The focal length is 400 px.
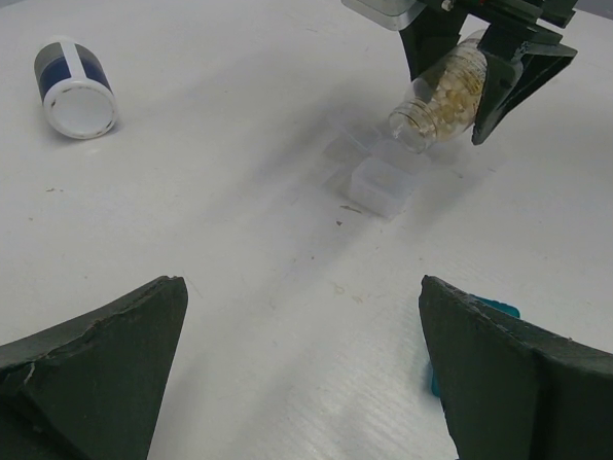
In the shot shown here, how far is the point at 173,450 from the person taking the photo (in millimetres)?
190

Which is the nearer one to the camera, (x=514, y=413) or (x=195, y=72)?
(x=514, y=413)

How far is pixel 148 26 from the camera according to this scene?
1.447 ft

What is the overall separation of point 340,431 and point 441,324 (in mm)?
107

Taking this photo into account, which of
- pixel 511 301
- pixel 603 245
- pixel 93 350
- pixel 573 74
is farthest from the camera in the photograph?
pixel 573 74

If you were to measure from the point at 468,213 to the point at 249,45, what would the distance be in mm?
286

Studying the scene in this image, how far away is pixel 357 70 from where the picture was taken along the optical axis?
16.07 inches

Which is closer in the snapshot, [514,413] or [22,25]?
[514,413]

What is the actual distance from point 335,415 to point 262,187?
165 millimetres

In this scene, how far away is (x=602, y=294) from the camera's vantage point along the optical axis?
0.853 feet

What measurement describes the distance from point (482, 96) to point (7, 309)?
12.47 inches

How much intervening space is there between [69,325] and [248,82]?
13.08 inches

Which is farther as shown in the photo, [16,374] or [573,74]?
[573,74]

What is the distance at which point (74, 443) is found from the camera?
0.256 ft

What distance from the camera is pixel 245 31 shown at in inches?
17.50

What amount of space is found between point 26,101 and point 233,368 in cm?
30.9

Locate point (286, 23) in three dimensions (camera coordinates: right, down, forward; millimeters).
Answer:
(-23, -236, 461)

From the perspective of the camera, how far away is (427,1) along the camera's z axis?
0.555 feet

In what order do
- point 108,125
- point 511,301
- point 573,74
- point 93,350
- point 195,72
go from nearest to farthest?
point 93,350, point 511,301, point 108,125, point 195,72, point 573,74

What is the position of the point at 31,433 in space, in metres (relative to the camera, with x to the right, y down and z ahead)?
(-0.047, 0.034, 0.066)

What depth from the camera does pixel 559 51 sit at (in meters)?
0.23

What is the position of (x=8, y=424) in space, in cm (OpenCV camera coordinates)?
(-4.7, 3.0, 6.1)

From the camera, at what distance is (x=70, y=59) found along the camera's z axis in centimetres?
30.1
